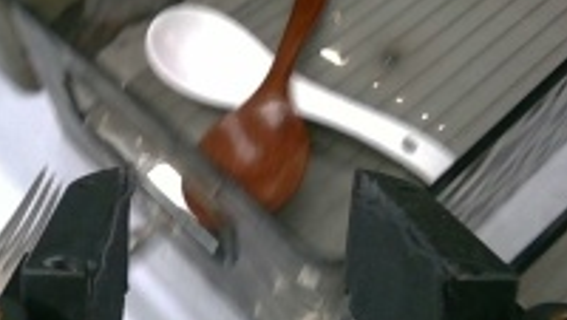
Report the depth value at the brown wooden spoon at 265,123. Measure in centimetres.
22.7 centimetres

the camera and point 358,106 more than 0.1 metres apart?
Yep

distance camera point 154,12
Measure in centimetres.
28.1 centimetres

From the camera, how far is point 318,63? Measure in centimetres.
28.1 centimetres

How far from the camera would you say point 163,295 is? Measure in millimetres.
211 millimetres

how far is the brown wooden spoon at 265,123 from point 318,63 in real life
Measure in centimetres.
6.6 centimetres

